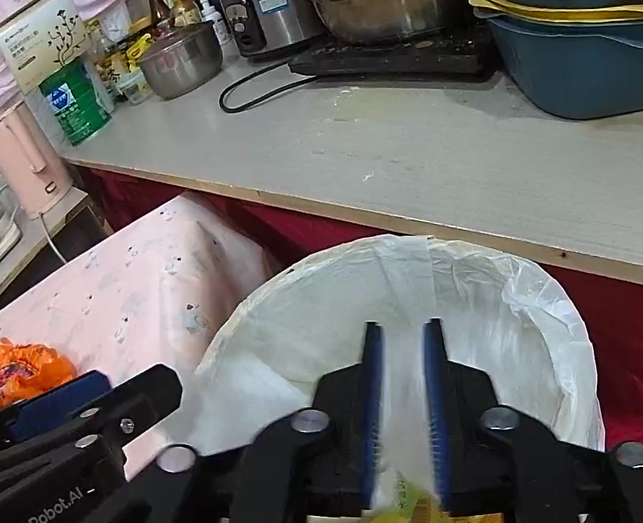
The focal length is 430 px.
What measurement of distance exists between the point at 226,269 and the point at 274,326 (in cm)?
16.9

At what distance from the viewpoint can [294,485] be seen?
0.226 ft

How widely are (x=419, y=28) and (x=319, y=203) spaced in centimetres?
26.6

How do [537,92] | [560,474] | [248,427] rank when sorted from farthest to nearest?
1. [537,92]
2. [248,427]
3. [560,474]

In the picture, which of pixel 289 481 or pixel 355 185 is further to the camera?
pixel 355 185

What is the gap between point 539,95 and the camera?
13.13 inches

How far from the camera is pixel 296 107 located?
1.761 feet

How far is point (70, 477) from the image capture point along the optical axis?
0.085m

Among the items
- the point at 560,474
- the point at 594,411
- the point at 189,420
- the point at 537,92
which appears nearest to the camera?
the point at 560,474

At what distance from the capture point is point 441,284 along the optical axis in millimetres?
313

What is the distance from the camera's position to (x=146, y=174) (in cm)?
58.2

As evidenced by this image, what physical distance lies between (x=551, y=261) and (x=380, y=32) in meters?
0.364

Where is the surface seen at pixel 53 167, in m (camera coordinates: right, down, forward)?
(-0.624, -0.195, 0.843)

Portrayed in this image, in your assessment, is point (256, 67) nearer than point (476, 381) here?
No

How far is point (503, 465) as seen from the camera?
0.069m

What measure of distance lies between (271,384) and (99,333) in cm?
19.5

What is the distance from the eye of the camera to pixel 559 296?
21.9 centimetres

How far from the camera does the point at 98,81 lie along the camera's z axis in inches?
36.96

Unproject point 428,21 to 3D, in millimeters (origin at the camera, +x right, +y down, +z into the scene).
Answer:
(117, -281, 444)

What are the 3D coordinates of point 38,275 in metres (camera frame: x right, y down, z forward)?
(-0.592, 0.040, 0.761)

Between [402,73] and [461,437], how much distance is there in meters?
0.508

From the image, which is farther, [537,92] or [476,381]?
[537,92]

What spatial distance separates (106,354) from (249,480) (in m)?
0.362
